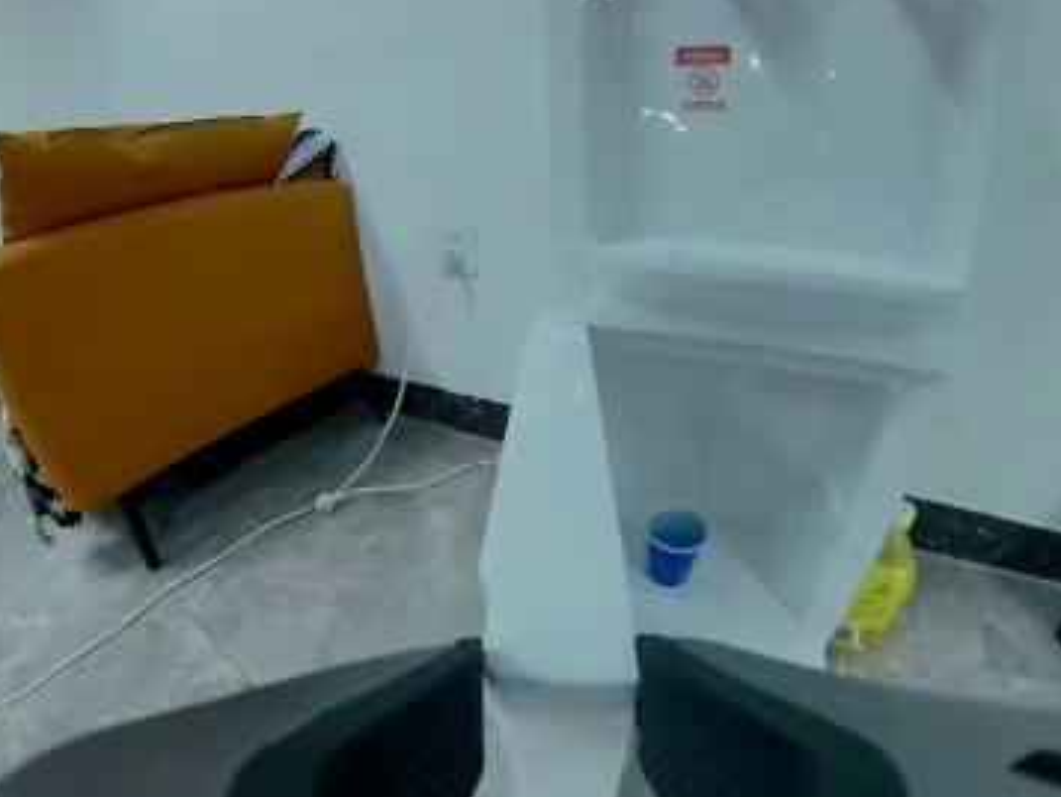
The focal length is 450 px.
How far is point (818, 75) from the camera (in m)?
0.212
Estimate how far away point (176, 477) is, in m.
0.804
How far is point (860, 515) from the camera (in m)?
0.345
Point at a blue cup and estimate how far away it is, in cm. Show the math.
Location: (679, 536)
Edge pixels: (677, 510), (677, 584)
Size in the image = 584 − 510 = 74 px
Real size ≈ 8.5 cm
Depth = focal length × real size ÷ size in the image = 450 × 8.5 ÷ 74 = 51.7 cm
